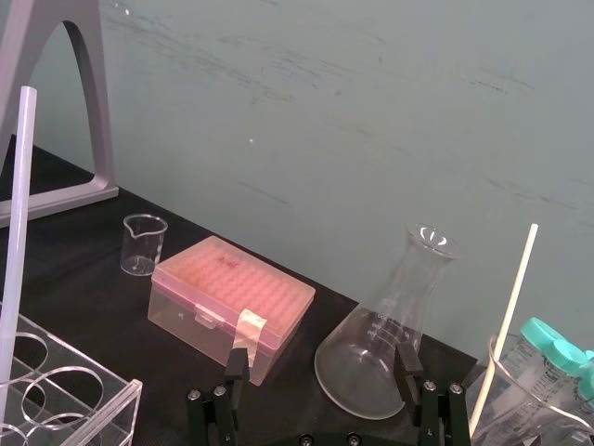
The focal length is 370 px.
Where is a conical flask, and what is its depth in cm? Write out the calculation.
Position in the image: (354, 361)
Edge pixels: (347, 411), (415, 225)
Size in pixels = √((415 - 347)² + (411 - 225)²) = 198 px
Real size ≈ 15.5 cm
Depth = focal length × real size / size in pixels = 370 × 15.5 / 198 = 29.0 cm
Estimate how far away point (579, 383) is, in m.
0.24
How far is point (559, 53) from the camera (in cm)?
50.4
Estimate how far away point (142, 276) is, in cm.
35.2
